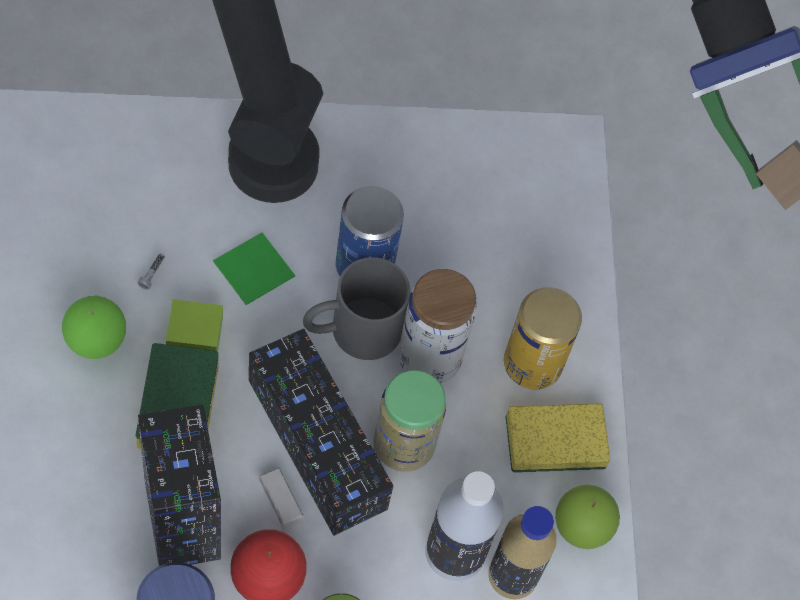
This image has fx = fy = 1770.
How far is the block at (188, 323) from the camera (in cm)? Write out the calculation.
Real size: about 5.4 cm
Endpoints: (169, 321), (220, 328)
Apparent size = sqrt((220 - 169)^2 + (328 - 321)^2) = 51 px
Distance = focal length * real size / apparent size = 1770 * 5.4 / 51 = 187.4 cm
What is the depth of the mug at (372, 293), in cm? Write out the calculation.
Real size: about 11.1 cm
Endpoints: (340, 347), (391, 262)
Apparent size = sqrt((391 - 340)^2 + (347 - 262)^2) = 99 px
Distance = focal length * real size / apparent size = 1770 * 11.1 / 99 = 198.5 cm
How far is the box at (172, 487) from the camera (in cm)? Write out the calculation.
Real size: about 6.6 cm
Endpoints: (146, 492), (216, 481)
Apparent size = sqrt((216 - 146)^2 + (492 - 481)^2) = 71 px
Distance = focal length * real size / apparent size = 1770 * 6.6 / 71 = 164.5 cm
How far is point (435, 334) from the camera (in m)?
1.80
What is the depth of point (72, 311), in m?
1.86
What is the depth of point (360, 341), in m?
1.89
